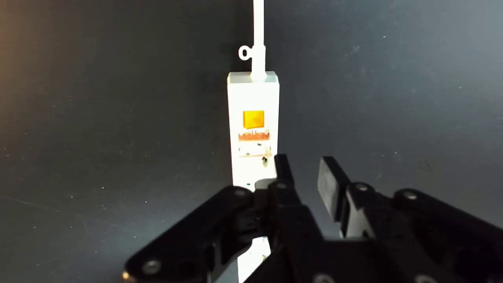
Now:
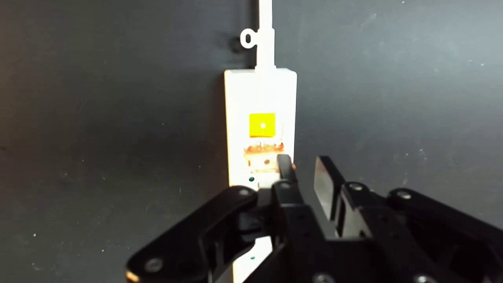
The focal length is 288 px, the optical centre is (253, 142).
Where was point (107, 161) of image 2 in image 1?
[148, 145]
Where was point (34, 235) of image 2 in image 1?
[102, 187]
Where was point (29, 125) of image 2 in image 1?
[98, 120]
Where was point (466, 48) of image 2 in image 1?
[444, 74]
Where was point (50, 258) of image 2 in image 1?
[112, 202]
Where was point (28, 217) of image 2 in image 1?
[98, 176]
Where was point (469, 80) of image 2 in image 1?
[445, 99]
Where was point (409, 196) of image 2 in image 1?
on the gripper
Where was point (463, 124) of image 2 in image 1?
[437, 134]
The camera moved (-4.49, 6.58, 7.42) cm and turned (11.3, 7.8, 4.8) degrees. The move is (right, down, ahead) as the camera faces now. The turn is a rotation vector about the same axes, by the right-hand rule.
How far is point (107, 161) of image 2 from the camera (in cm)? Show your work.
Same point in image 1: (148, 145)
Lens distortion: small
Without the rotation = (148, 145) rotated by (-11.3, -7.8, -4.8) degrees = (101, 216)
Parallax in y = 216 − 161 = 55 px
Pixels from centre = 216 − 142 = 74 px
Depth = (focal length × move down − pixels from centre × move ahead) ÷ parallax = (288 × 6.58 − 74 × 7.42) ÷ 55 = (1895.04 − 549.08) ÷ 55 = 1345.96 ÷ 55 = 24.5 cm
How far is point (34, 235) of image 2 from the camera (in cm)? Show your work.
Same point in image 1: (102, 187)
Lens distortion: small
Without the rotation = (102, 187) rotated by (-11.3, -7.8, -4.8) degrees = (44, 272)
Parallax in y = 272 − 235 = 37 px
Pixels from centre = 272 − 142 = 130 px
Depth = (focal length × move down − pixels from centre × move ahead) ÷ parallax = (288 × 6.58 − 130 × 7.42) ÷ 37 = (1895.04 − 964.6) ÷ 37 = 930.44 ÷ 37 = 25.1 cm
